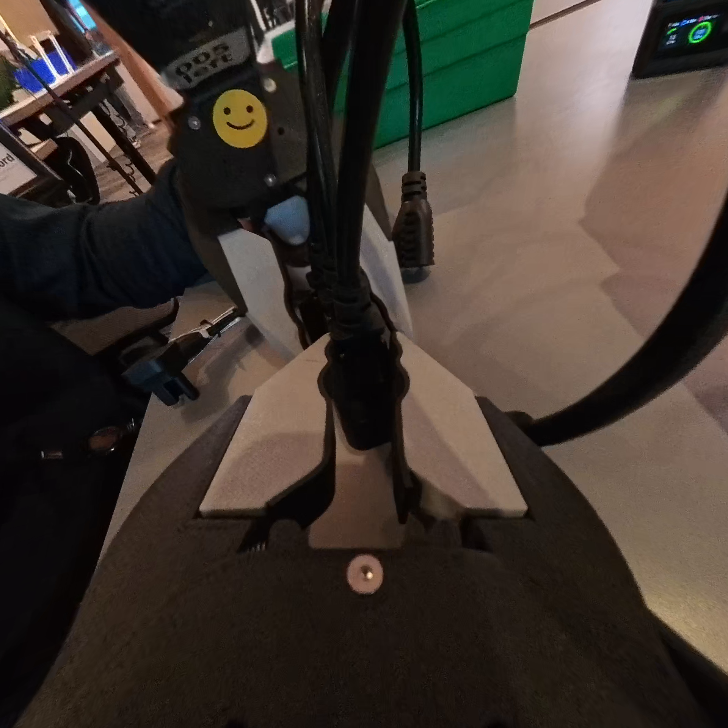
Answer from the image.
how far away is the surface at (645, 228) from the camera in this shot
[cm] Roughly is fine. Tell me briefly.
From the lens, the surface at (645, 228) is about 20 cm away.

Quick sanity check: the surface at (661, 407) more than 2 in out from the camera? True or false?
true

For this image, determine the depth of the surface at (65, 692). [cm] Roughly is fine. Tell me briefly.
Along the camera's viewing axis, the surface at (65, 692) is 4 cm out.

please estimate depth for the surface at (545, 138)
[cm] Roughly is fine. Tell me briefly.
The surface at (545, 138) is at a depth of 29 cm.

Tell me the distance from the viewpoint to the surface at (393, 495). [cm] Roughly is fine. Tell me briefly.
The camera is separated from the surface at (393, 495) by 16 cm.

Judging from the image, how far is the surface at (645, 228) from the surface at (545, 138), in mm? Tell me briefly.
Going straight from the surface at (645, 228) to the surface at (545, 138) covers 154 mm.

